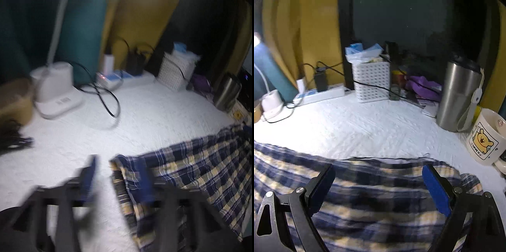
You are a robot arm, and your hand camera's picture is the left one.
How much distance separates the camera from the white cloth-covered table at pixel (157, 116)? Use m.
0.268 m
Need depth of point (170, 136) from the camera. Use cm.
23.4 cm
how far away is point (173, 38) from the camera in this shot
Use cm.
29.7 cm
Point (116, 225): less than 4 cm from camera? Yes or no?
no
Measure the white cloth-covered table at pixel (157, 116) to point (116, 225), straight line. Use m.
0.229 m
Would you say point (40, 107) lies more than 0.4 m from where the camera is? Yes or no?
no
